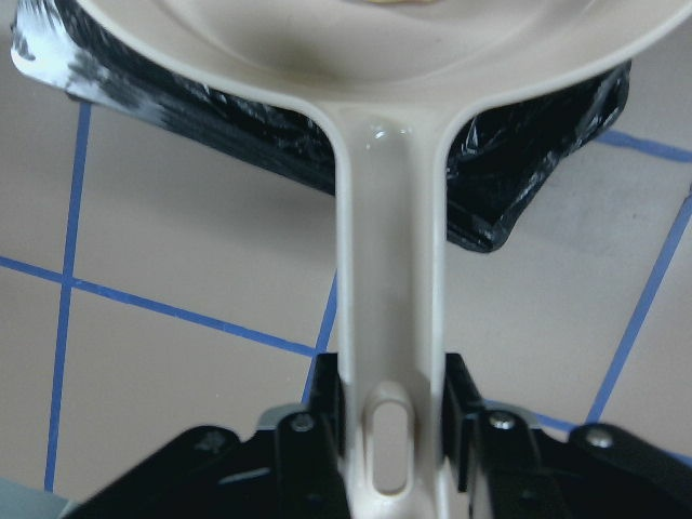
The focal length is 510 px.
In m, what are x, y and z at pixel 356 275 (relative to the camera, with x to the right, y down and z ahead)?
(0.000, 0.005, 0.149)

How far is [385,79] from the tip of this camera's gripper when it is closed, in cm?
11.4

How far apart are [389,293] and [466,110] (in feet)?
0.187

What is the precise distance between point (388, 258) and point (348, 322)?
0.073 feet

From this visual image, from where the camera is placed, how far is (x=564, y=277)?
0.398 meters

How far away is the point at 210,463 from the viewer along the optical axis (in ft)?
0.318

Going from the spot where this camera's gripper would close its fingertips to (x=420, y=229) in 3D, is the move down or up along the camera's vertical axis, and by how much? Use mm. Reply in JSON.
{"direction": "up", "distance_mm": 47}

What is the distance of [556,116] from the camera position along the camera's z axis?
0.268 metres

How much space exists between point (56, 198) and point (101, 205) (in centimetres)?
4.1

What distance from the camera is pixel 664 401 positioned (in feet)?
1.352

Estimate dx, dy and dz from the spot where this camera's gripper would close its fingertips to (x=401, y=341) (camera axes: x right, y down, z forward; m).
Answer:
(0.002, -0.014, -0.008)

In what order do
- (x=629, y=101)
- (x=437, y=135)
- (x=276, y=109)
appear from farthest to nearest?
(x=629, y=101) > (x=276, y=109) > (x=437, y=135)

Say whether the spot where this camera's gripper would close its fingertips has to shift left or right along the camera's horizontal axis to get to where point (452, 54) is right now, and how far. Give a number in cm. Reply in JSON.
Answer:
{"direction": "right", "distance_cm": 2.6}

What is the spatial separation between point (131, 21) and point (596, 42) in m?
0.150

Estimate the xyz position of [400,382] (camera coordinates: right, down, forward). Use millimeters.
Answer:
(14, 37, 151)

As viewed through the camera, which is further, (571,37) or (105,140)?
(105,140)

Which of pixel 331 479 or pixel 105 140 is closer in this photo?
pixel 331 479

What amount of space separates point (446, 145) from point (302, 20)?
9.1 cm

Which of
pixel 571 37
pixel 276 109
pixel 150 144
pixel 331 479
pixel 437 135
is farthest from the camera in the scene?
pixel 150 144

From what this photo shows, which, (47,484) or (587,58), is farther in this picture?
(47,484)

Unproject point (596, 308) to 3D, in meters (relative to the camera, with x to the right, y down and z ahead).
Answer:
(0.191, 0.040, 0.401)

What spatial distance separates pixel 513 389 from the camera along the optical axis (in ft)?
1.395

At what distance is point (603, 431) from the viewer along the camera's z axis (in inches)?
4.11

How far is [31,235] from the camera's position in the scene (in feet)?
1.456

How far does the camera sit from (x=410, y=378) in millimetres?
149

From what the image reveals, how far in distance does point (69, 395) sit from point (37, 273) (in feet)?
0.397

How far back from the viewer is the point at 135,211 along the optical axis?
426 millimetres
